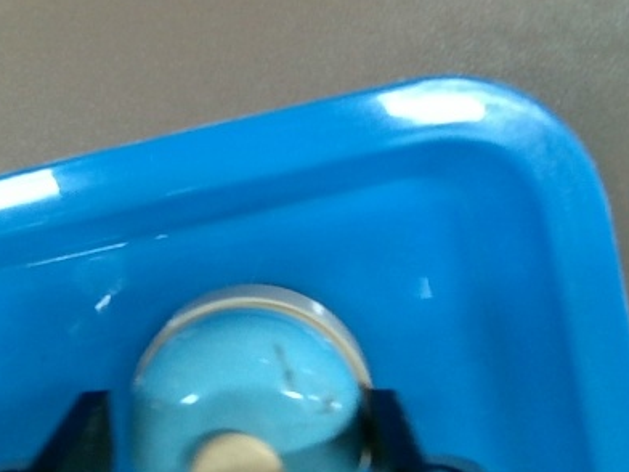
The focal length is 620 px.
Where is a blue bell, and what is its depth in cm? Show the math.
Position in the image: (251, 418)
Edges: (132, 423), (363, 418)
Apparent span = √((363 − 132)² + (423 − 418)²) = 231 px
Real span ≈ 5.4 cm
Depth = focal length × real span ÷ apparent span = 620 × 5.4 ÷ 231 = 14.5 cm
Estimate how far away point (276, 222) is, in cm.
17.0
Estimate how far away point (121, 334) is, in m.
0.175
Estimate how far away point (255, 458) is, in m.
0.132
